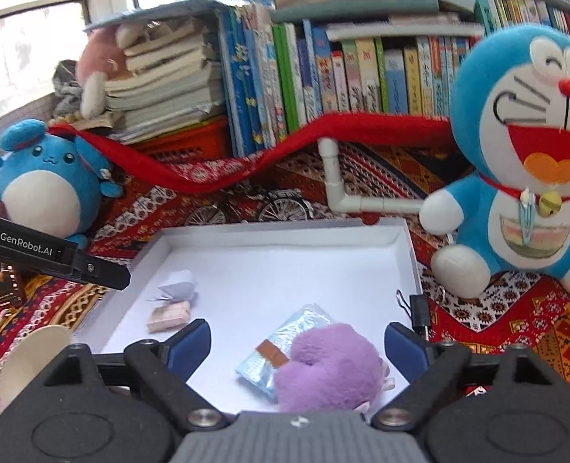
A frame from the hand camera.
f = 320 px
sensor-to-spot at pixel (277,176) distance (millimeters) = 450
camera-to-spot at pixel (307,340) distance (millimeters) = 219
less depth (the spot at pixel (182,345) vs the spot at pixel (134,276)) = spot at pixel (182,345)
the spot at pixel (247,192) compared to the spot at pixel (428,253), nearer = spot at pixel (428,253)
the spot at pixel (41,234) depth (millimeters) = 150
